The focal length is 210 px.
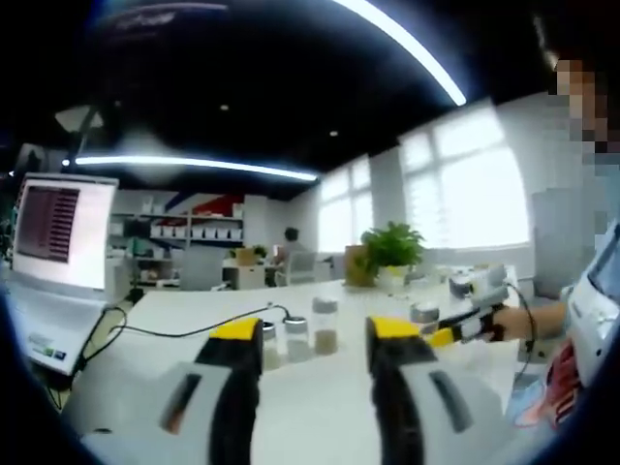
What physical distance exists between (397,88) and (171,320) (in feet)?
9.414

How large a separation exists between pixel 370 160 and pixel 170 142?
11.575 ft

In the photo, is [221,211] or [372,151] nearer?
[372,151]

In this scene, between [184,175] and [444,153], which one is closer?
[444,153]

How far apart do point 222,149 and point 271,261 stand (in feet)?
7.156

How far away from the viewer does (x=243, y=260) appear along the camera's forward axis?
9.488 ft

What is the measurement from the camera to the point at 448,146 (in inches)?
82.73

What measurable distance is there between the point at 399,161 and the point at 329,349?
305.6 cm

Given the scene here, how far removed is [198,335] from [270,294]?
584 mm

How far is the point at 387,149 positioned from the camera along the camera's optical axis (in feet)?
9.927

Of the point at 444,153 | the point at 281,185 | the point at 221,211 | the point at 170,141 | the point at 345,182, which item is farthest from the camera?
the point at 281,185

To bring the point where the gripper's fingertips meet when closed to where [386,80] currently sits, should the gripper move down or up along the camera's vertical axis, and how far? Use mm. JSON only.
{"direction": "up", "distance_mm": 1782}

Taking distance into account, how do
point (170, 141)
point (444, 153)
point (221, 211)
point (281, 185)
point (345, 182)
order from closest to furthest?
point (444, 153)
point (170, 141)
point (345, 182)
point (221, 211)
point (281, 185)

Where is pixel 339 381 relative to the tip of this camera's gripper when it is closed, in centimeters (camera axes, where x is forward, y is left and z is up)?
(14.6, -4.4, -20.5)

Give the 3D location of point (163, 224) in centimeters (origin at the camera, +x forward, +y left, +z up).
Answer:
(403.7, 383.2, 14.6)

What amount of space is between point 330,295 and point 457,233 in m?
1.997

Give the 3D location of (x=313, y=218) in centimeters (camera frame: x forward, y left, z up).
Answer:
(497.8, 4.8, 28.6)

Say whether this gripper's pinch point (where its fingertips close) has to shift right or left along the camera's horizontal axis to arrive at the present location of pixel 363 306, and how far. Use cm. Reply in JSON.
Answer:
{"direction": "right", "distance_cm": 19.3}

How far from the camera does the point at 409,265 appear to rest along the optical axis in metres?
1.000

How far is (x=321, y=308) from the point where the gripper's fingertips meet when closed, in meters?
0.287

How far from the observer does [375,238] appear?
40.84 inches

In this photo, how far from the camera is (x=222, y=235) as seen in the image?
4732 mm

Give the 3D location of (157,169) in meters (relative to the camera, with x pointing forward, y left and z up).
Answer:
(3.539, 3.740, 1.444)

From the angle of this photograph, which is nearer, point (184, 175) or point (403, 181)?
point (403, 181)

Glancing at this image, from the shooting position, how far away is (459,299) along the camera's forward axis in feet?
2.060

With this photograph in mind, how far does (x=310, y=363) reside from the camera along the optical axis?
33.6 cm

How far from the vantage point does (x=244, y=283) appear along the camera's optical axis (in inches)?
106.70
